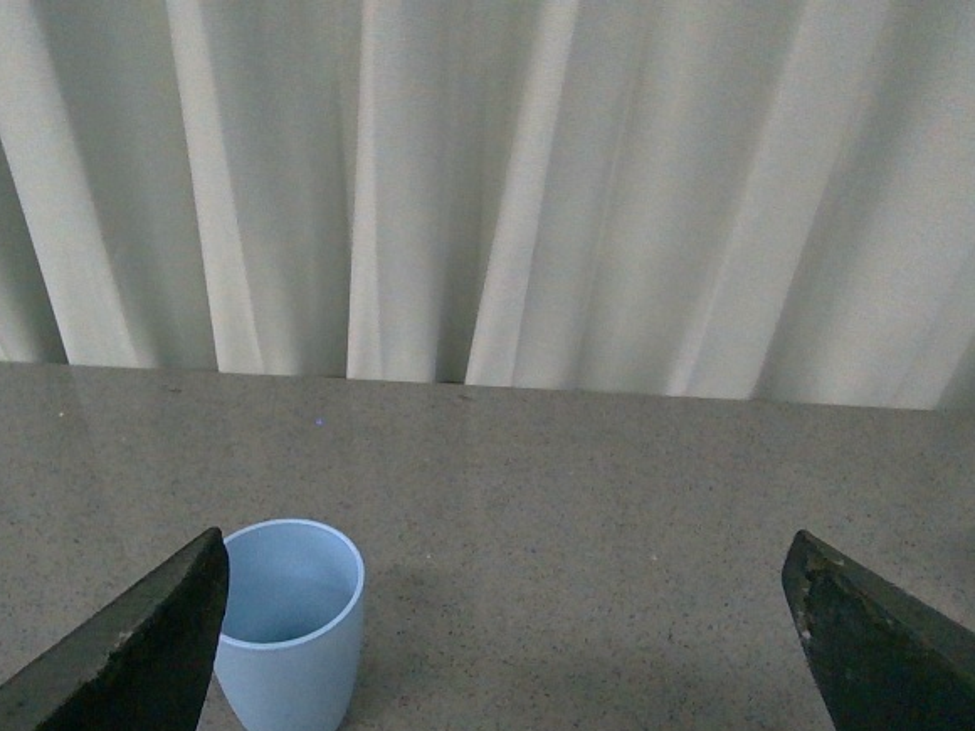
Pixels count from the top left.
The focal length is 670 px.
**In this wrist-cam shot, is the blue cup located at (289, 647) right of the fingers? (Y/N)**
N

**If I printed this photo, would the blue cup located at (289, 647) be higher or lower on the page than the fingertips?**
lower

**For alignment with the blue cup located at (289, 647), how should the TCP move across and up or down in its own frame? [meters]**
0.070 m left and 0.157 m down

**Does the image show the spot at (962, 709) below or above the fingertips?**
below

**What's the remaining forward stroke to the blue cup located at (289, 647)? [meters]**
0.117 m

